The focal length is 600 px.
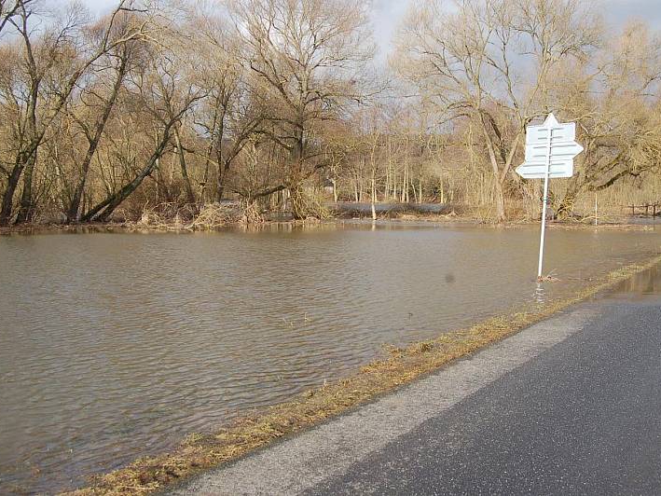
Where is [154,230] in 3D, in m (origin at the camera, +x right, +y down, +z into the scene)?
(-8.42, -0.82, 28.87)

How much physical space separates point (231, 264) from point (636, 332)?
1021cm

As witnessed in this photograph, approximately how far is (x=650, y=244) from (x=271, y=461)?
22625 mm

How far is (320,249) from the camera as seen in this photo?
64.7 feet

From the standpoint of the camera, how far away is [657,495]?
3.26m

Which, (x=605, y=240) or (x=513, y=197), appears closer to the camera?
(x=605, y=240)

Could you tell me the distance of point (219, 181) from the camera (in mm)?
36034

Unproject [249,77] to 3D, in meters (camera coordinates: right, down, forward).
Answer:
(-4.62, -9.70, 34.30)

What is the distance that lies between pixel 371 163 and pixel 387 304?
3898 cm

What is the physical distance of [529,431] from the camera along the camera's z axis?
13.7ft

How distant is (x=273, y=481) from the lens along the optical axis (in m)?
3.46

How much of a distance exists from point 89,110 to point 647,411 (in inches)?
1292

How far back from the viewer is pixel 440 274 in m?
13.6

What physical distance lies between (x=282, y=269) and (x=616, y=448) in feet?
35.9

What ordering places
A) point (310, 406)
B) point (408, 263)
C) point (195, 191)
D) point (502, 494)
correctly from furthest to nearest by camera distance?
1. point (195, 191)
2. point (408, 263)
3. point (310, 406)
4. point (502, 494)

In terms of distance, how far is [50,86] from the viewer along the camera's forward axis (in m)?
29.3

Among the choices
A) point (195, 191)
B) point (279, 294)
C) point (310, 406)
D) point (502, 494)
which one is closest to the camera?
point (502, 494)

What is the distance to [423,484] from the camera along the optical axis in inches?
134

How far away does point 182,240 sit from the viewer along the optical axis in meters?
23.2

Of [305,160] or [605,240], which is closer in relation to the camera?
[605,240]

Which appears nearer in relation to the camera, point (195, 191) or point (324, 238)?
point (324, 238)

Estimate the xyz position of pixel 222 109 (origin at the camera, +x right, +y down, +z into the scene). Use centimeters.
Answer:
(-628, -804, 3499)

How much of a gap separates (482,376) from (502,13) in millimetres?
33741
